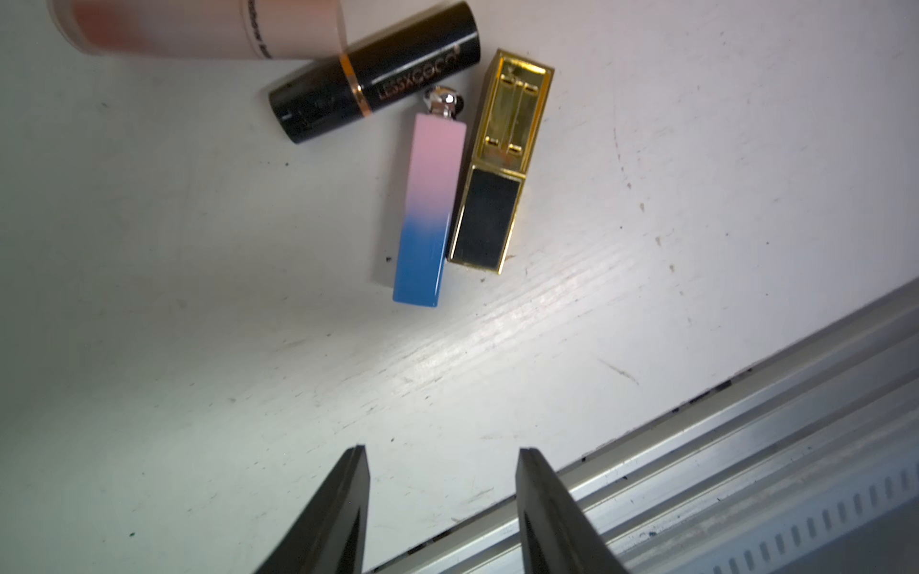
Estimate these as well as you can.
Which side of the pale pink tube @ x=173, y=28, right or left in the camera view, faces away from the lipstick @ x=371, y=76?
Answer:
Left.
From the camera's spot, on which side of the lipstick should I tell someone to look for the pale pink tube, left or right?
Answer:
Left.
